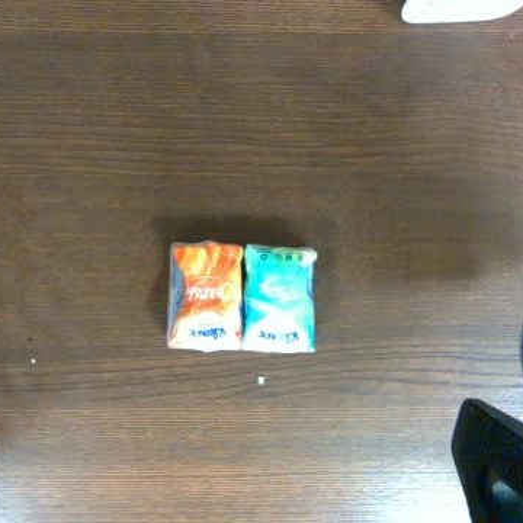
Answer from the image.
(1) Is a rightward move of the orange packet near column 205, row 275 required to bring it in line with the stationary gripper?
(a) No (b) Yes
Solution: (b)
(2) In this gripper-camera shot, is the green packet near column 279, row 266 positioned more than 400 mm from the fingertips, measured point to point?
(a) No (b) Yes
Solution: (a)
